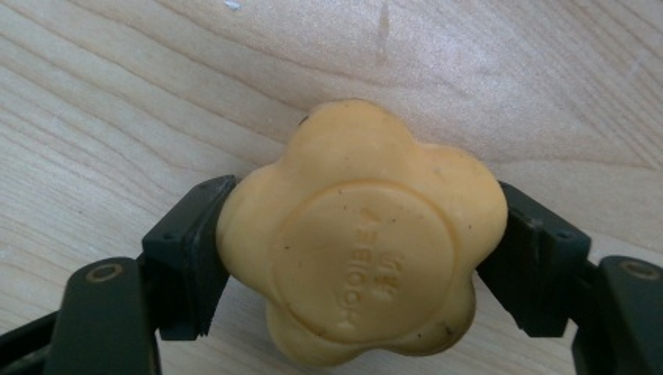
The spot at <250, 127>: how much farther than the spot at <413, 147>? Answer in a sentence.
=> The additional distance from the camera to the spot at <250, 127>, beyond the spot at <413, 147>, is 0.036 m.
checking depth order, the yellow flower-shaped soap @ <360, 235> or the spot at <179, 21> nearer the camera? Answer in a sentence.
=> In the comparison between the yellow flower-shaped soap @ <360, 235> and the spot at <179, 21>, the closer to the camera is the yellow flower-shaped soap @ <360, 235>.
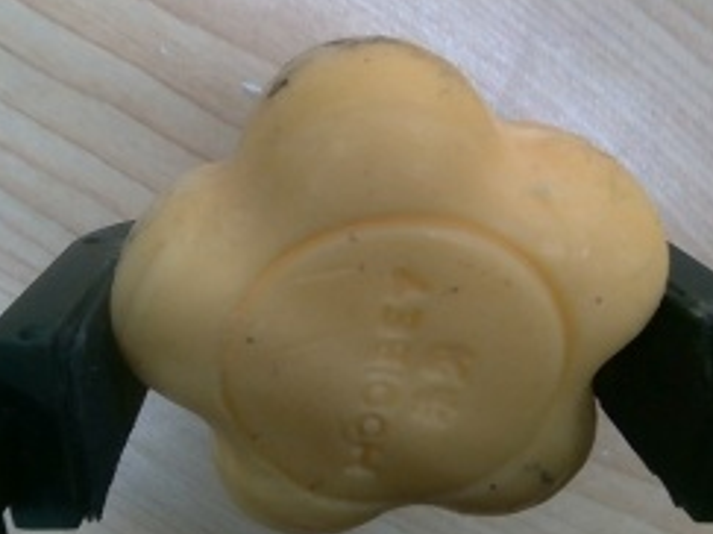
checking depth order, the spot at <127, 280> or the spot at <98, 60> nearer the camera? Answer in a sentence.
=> In the comparison between the spot at <127, 280> and the spot at <98, 60>, the closer to the camera is the spot at <127, 280>.
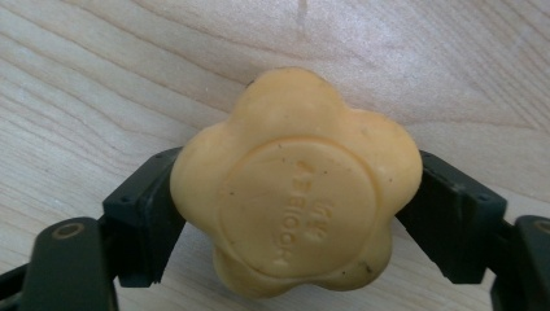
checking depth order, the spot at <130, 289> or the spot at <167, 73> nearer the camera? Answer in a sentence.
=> In the comparison between the spot at <130, 289> and the spot at <167, 73>, the closer to the camera is the spot at <167, 73>.
